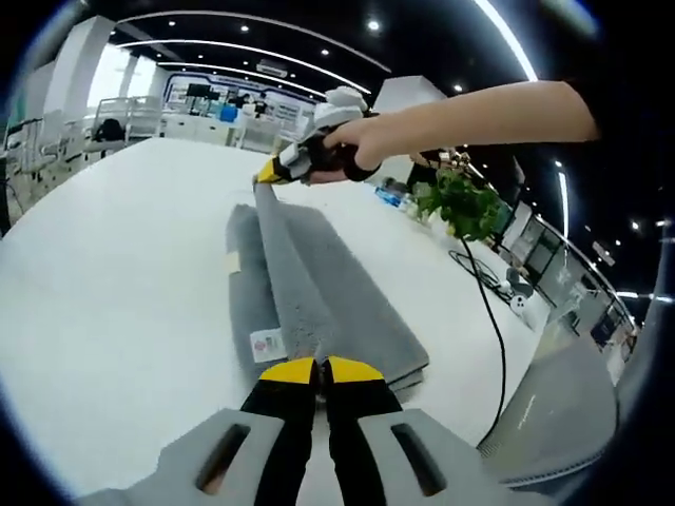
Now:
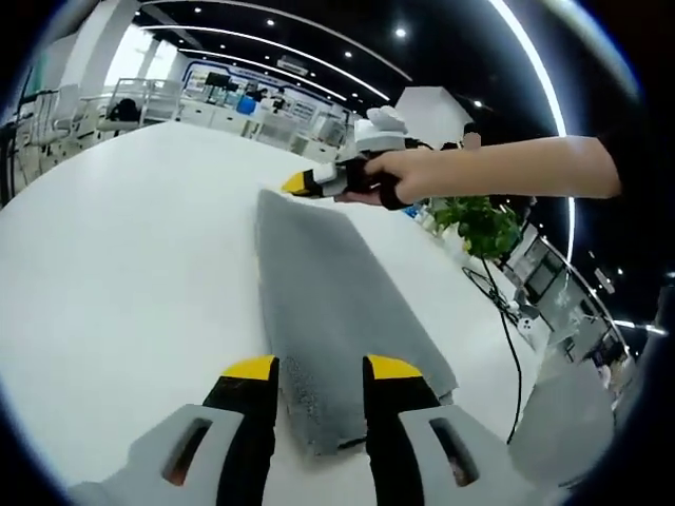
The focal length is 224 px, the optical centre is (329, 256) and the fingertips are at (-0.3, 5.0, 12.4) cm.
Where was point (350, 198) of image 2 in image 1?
[319, 178]
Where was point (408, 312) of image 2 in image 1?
[382, 301]
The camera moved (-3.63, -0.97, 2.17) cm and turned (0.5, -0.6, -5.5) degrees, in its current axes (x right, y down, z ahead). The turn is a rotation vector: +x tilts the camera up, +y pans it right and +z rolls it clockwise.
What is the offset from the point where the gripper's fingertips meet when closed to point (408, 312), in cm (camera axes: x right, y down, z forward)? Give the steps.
Same point in image 1: (382, 301)
Lens distortion: too large to triangulate
Depth by eye ~ 27.8 cm
Right of the camera ~ 10.5 cm
Down from the camera ~ 7.5 cm
Offset = (right, down, depth) - fingertips = (10.5, 7.5, 27.8) - (-0.3, 5.0, 12.4) = (10.8, 2.5, 15.4) cm
Between the fingers? no
